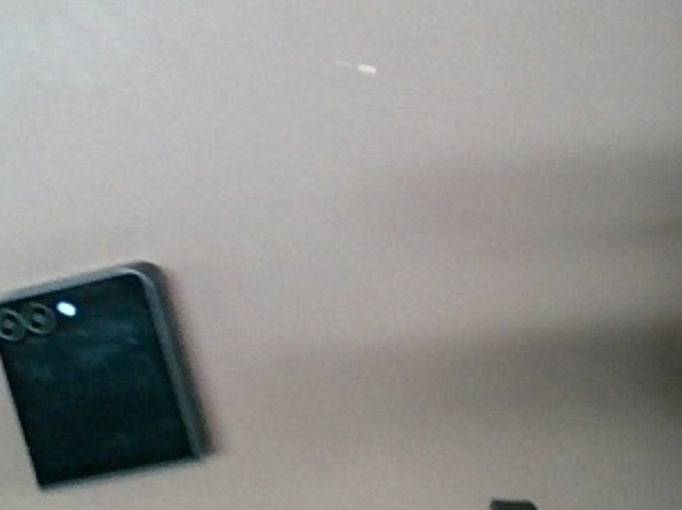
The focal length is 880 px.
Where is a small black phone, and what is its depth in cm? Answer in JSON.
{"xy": [96, 368], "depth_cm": 35.4}
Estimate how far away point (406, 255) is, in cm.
33.7
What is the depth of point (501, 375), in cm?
33.8
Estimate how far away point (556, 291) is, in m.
0.330
